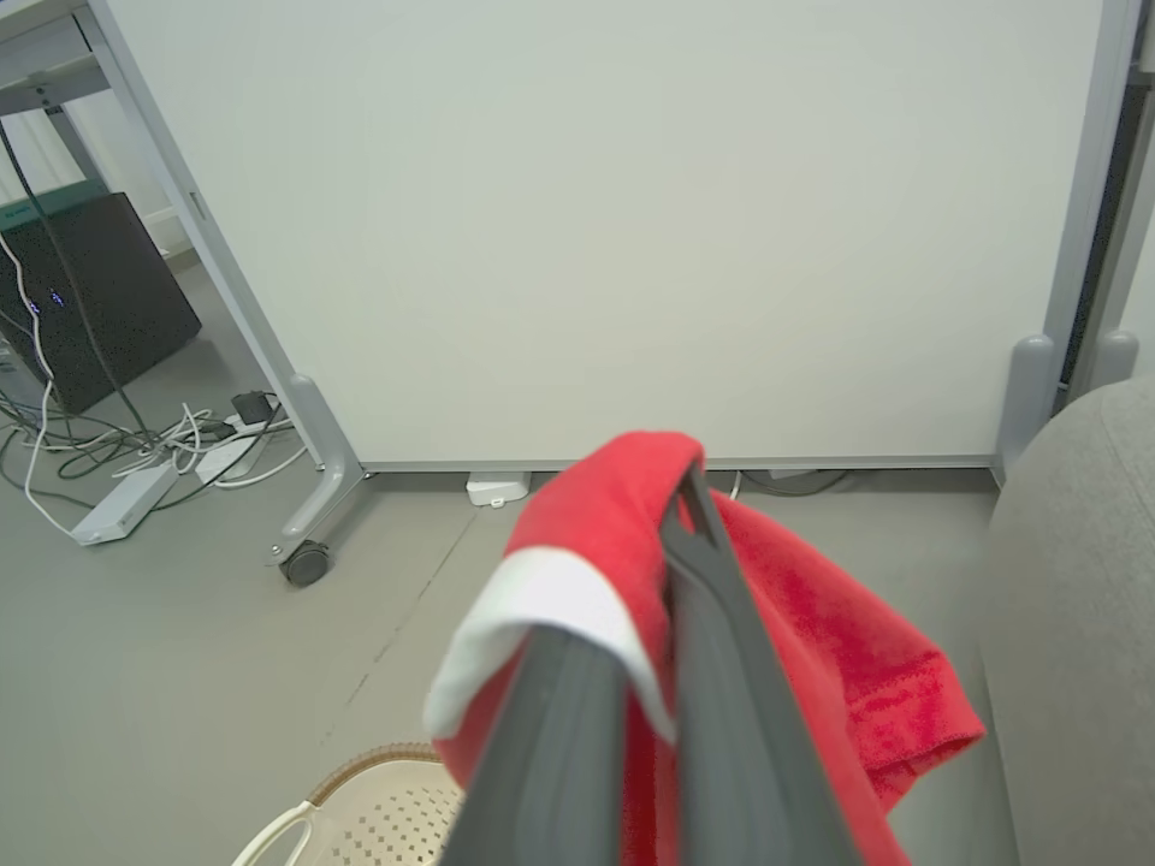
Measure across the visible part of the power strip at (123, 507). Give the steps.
True size: about 21.4 cm
Endpoints: (88, 545), (167, 462)
Size in pixels = sqrt((167 - 88)^2 + (545 - 462)^2) = 115 px
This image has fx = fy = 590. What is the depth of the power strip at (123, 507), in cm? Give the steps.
Depth = focal length * true size / size in pixels = 590 * 21.4 / 115 = 109.8 cm
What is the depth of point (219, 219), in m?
0.714
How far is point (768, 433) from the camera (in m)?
0.752
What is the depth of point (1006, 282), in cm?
58.9
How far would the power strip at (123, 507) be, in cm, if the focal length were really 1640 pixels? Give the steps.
Depth = focal length * true size / size in pixels = 1640 * 21.4 / 115 = 305.2 cm
